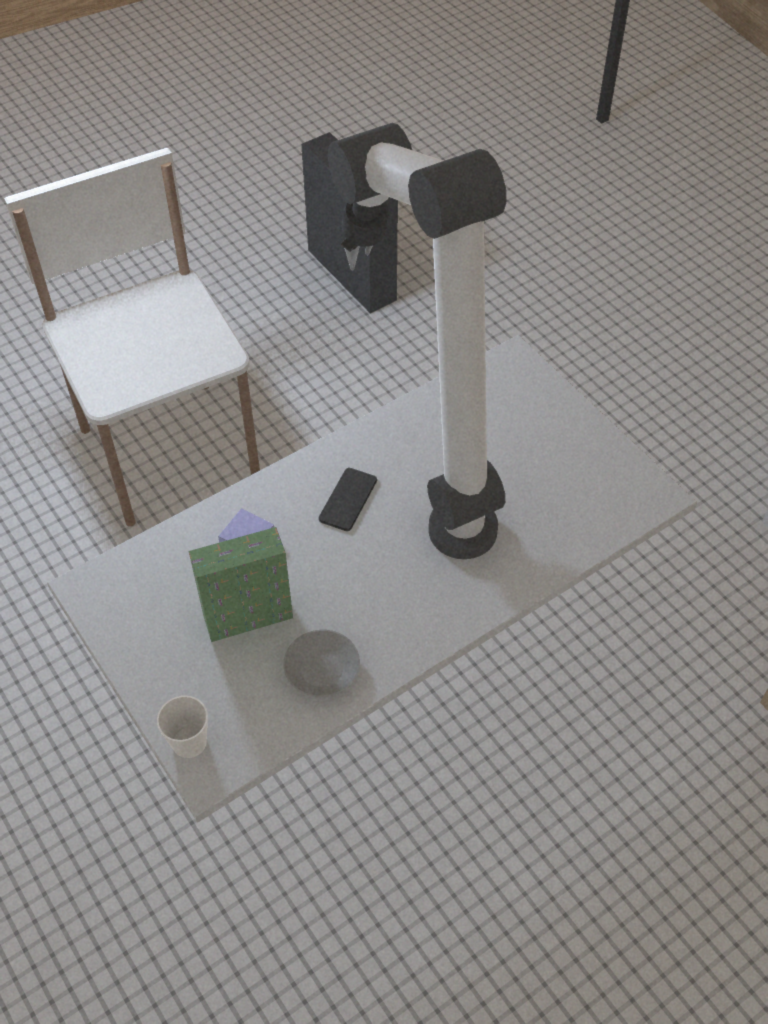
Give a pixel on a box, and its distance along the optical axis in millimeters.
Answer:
(242, 583), 2158 millimeters

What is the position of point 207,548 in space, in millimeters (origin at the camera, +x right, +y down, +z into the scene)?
(-313, 65, 2134)

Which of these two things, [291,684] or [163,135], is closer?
[291,684]

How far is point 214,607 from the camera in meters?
2.188

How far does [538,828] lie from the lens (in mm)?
2825

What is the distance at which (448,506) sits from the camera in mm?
2273

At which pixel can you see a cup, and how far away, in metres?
(184, 725), 2.160 metres

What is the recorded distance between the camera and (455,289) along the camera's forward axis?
193.6cm

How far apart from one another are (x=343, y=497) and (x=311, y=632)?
13.21 inches

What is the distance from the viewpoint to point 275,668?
2.243m

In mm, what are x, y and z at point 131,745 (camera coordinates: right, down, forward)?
(-620, 573, 2951)

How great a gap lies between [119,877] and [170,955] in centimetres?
22.1

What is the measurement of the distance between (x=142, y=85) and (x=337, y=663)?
3120 millimetres

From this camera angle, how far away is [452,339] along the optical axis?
6.601ft

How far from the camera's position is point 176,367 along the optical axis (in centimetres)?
307.5

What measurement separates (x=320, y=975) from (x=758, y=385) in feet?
7.078

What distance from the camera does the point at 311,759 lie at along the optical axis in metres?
2.929

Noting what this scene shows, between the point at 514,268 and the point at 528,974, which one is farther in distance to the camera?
the point at 514,268
